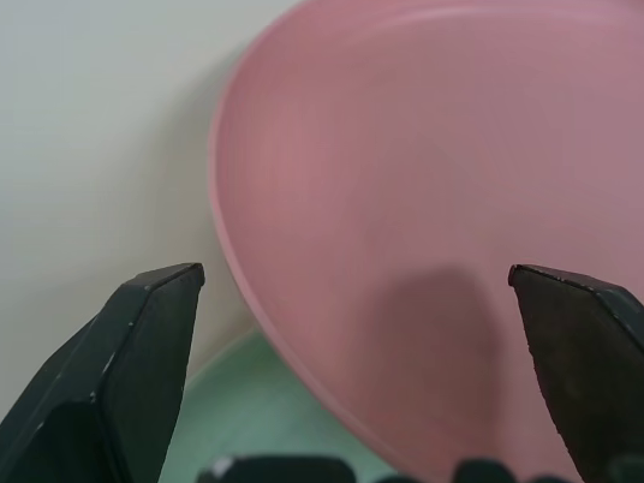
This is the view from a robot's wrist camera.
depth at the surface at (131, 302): 7 cm
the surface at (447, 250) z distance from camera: 12 cm
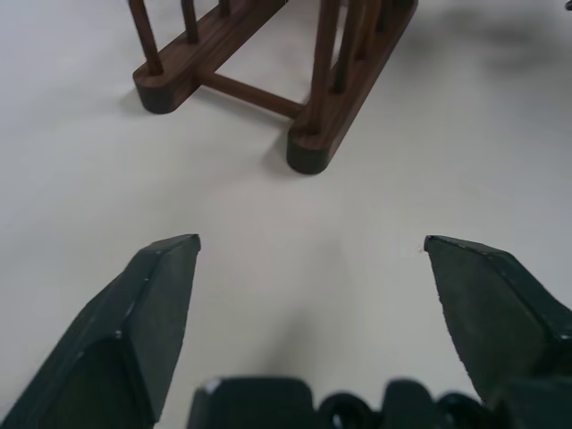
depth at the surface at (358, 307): 13 cm
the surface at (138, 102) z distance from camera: 20 cm
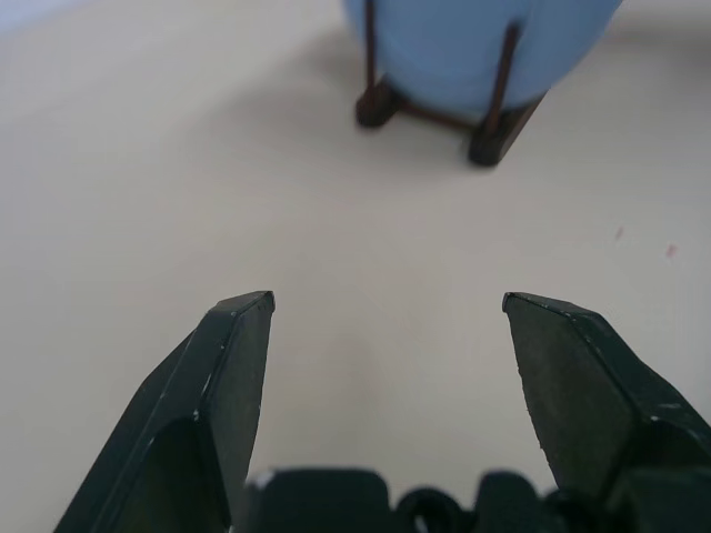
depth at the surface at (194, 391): 6 cm
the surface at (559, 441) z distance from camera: 8 cm
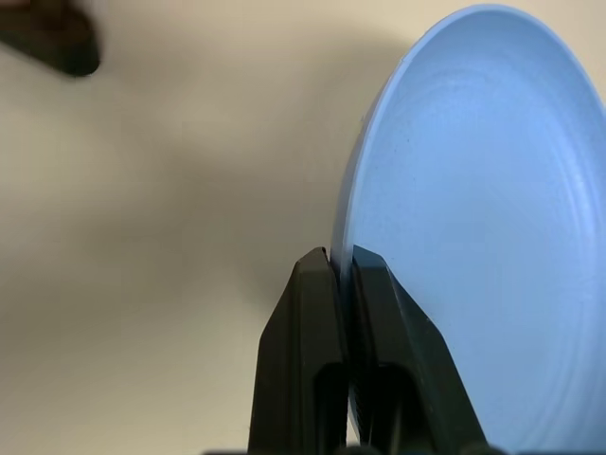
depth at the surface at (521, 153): 17 cm
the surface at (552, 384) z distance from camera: 16 cm
